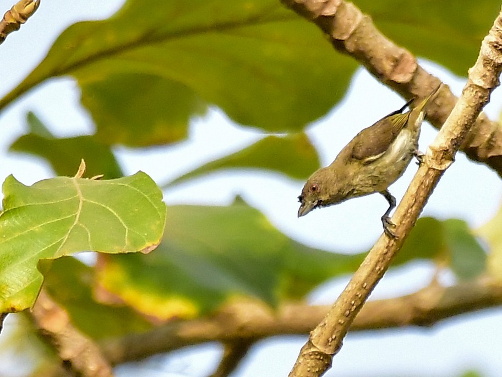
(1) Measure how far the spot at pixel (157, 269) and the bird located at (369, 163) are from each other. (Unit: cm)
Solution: 11.0
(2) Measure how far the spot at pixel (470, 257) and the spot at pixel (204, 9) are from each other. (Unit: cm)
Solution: 19.3
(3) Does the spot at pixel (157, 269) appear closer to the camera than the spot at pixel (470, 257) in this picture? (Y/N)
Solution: Y
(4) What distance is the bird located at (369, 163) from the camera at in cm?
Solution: 54.2
